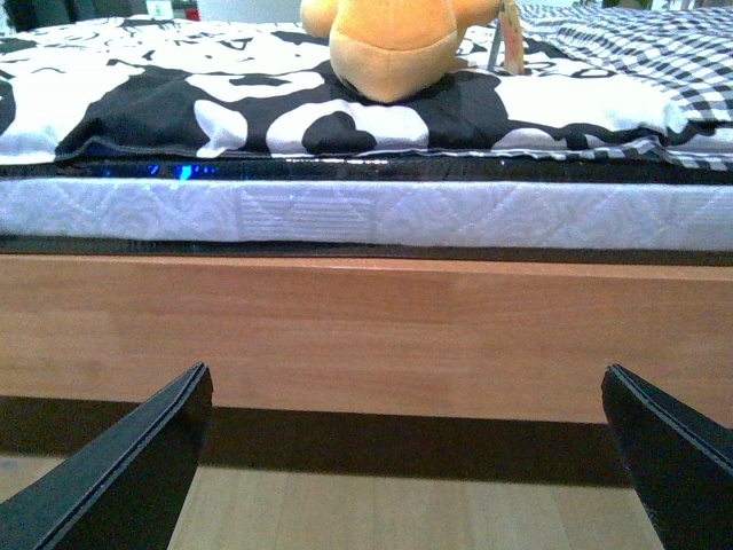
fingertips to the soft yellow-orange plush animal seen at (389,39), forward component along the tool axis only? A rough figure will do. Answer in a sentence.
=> Moving straight along its axis, the tool tip reaches the level of the soft yellow-orange plush animal seen at (389,39) after 30cm.
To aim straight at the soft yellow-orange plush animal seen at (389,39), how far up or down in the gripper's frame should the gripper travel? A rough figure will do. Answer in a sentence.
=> To bring the jaws onto the soft yellow-orange plush animal seen at (389,39) vertically in the wrist view, the gripper should travel 6cm up.
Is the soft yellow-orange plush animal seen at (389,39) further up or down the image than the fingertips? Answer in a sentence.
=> The soft yellow-orange plush animal seen at (389,39) is further up in the image.
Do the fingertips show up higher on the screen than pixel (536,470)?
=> Yes.
